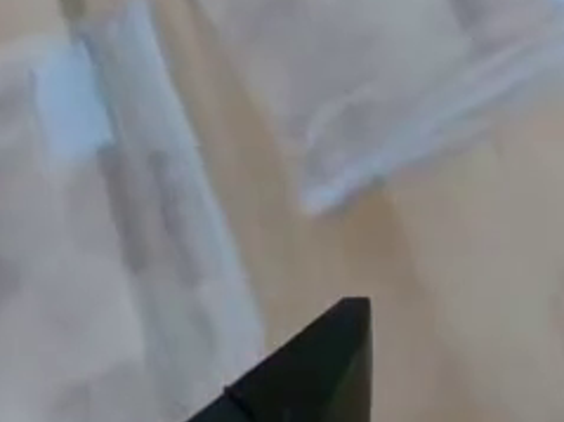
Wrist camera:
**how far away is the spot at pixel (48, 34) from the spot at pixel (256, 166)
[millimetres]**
96mm

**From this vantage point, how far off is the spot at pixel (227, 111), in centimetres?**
26.4cm

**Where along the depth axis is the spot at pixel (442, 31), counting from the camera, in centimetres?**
25.4cm

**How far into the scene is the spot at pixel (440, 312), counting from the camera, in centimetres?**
22.7cm

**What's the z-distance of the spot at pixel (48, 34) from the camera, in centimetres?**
28.9cm

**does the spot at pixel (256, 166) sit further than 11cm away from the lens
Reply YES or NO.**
YES

